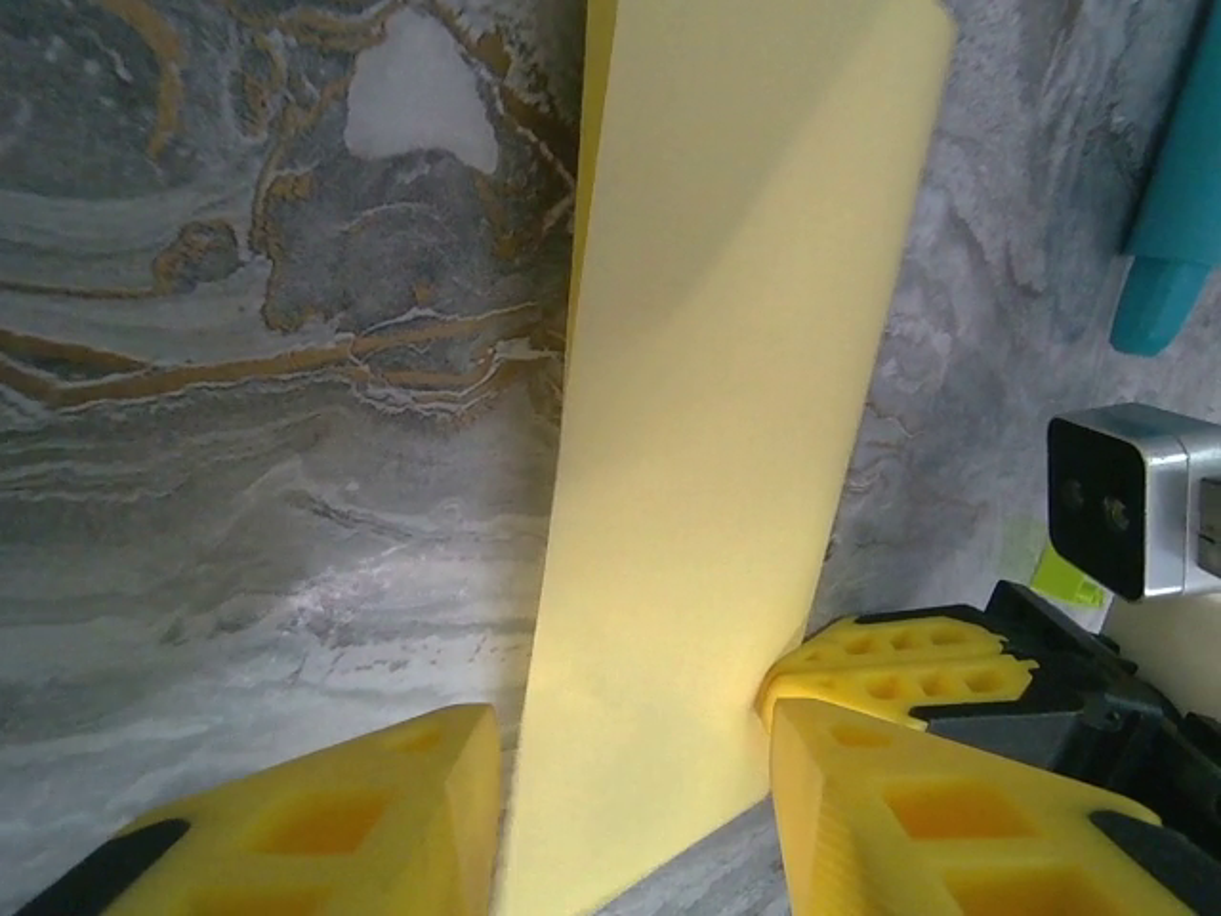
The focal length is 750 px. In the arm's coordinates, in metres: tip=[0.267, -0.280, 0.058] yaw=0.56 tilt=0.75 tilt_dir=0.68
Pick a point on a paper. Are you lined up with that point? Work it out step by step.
Paper: at (706, 478)
Spot straight below the gripper: (453, 604)
Offset right in the image ≈ 0.054 m
Offset up in the image ≈ 0.010 m
Image right, in the arm's axes = (cos(yaw), sin(yaw)) = (cos(0.56), sin(0.56)) = (0.847, 0.531)
Image up, in the arm's axes = (-sin(yaw), cos(yaw)) = (-0.531, 0.847)
Move = offset right * image right + offset up * image up = 0.054 * (0.847, 0.531) + 0.010 * (-0.531, 0.847) = (0.040, 0.037) m
Goal = tip + move = (0.267, -0.280) + (0.040, 0.037) = (0.307, -0.243) m
Length of the move = sqrt(0.040^2 + 0.037^2) = 0.054 m
Lined up (within 0.02 m)? 0.054 >= 0.02, so no
